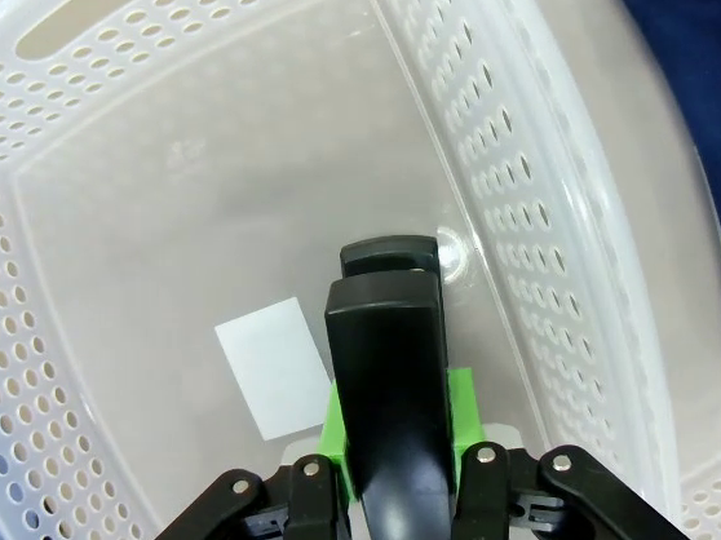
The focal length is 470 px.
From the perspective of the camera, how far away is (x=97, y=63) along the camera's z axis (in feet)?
0.47

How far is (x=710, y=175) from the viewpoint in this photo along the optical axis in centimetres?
14.8

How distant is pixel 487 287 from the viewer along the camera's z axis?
16.9cm

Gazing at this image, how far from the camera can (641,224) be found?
162 millimetres

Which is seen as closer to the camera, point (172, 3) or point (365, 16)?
point (172, 3)

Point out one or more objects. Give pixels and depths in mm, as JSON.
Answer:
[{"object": "white label", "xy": [274, 367], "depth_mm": 176}, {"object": "small black stapler", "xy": [394, 407], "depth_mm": 110}]

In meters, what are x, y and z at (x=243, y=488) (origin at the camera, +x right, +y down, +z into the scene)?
(-0.028, 0.051, 0.099)

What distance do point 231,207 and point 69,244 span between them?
0.08 meters

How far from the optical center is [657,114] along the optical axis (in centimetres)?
15.7

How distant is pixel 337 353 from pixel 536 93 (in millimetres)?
74

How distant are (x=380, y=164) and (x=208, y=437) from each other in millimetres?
129

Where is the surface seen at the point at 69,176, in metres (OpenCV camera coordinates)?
(-0.127, -0.041, 0.174)

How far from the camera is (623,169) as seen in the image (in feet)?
0.53

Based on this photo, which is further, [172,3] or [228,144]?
[228,144]

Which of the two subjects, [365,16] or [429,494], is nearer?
[429,494]

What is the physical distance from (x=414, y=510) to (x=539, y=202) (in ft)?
0.29

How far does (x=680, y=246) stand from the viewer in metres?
0.16

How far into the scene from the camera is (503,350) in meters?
0.17
